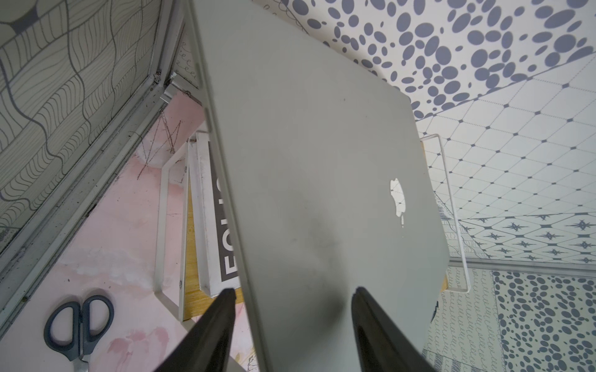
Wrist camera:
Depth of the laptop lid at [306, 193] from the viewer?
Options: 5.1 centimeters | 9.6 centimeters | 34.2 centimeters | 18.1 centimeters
9.6 centimeters

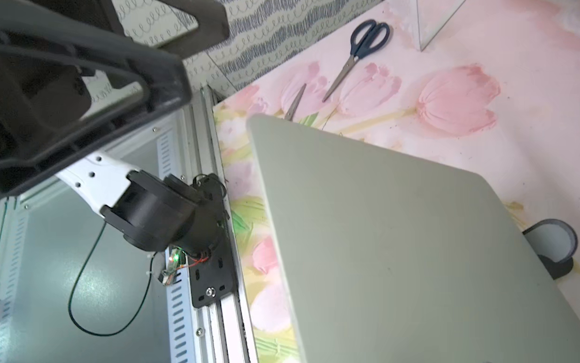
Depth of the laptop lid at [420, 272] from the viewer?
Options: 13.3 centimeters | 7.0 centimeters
13.3 centimeters

